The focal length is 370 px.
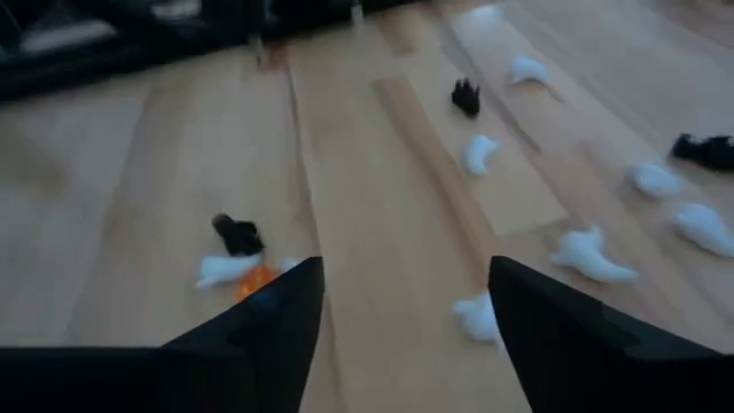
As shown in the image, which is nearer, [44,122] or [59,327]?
[59,327]

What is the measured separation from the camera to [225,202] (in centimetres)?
24.4

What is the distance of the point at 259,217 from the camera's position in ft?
0.759

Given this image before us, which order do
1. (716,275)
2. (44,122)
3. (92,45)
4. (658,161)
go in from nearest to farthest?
(716,275) → (658,161) → (44,122) → (92,45)

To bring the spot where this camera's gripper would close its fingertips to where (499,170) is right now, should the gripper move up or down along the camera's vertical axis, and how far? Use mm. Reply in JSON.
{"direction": "up", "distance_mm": 42}

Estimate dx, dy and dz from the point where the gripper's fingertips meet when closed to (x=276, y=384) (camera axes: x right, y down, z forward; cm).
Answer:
(-2.8, 1.5, -3.9)

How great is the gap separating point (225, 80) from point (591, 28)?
339mm

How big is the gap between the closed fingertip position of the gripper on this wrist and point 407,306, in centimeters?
7.8

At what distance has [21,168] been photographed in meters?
0.301

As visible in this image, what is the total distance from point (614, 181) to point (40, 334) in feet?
1.071

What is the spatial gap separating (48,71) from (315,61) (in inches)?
11.24

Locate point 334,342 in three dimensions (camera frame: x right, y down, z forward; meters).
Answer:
(-0.017, 0.063, 0.173)

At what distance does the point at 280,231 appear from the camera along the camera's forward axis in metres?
0.222

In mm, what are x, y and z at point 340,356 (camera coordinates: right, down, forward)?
(-14, 67, 169)

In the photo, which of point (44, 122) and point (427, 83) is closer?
point (427, 83)

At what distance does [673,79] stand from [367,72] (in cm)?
23.3

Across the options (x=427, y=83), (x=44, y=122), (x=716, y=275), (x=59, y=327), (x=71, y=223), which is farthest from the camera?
(x=44, y=122)

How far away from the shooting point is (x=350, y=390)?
0.159 meters

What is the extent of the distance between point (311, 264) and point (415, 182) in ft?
0.474

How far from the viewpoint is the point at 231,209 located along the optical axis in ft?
0.784

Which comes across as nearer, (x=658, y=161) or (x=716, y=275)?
(x=716, y=275)

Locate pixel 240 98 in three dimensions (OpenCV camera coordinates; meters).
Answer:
(-0.114, -0.097, 0.329)

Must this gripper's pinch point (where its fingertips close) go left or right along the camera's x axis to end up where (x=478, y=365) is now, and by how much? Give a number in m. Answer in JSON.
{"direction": "right", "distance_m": 0.036}

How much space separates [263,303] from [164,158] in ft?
0.837

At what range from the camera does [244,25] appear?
0.375 m

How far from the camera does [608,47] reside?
30.7cm

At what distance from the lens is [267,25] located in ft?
1.244
